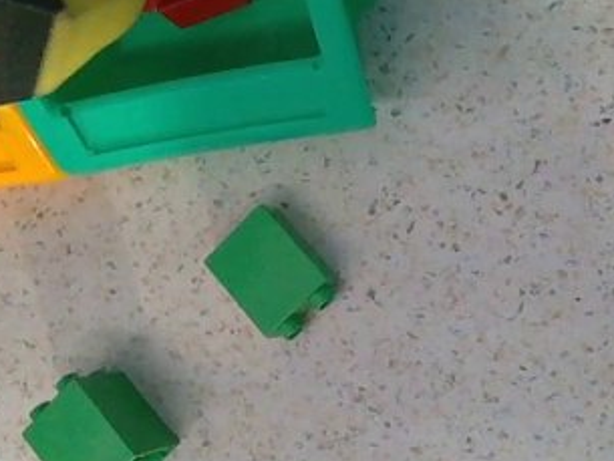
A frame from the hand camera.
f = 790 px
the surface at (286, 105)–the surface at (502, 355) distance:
11.3 cm
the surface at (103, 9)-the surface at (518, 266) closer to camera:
the surface at (103, 9)
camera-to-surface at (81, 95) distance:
32.2 cm
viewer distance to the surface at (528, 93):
27.6 cm
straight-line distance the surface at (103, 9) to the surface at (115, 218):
14.0 cm
